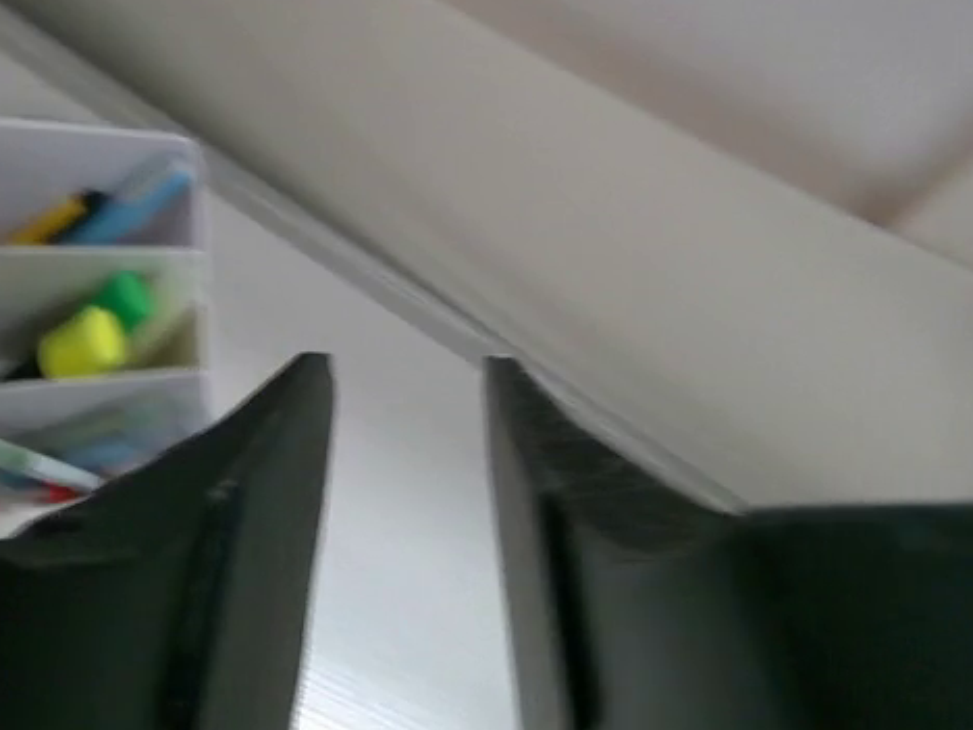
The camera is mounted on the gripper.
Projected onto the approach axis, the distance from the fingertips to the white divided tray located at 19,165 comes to 0.180 m.
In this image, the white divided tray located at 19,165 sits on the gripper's left.
